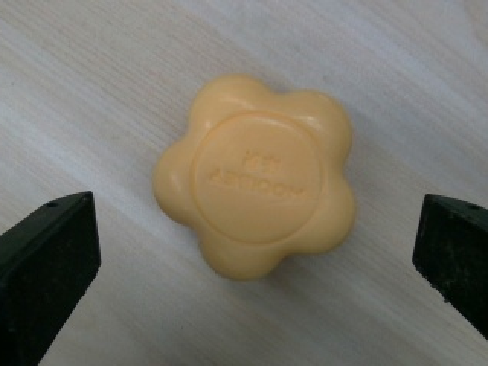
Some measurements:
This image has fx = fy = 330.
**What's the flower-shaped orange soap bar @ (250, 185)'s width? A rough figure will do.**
Probably around 6 centimeters.

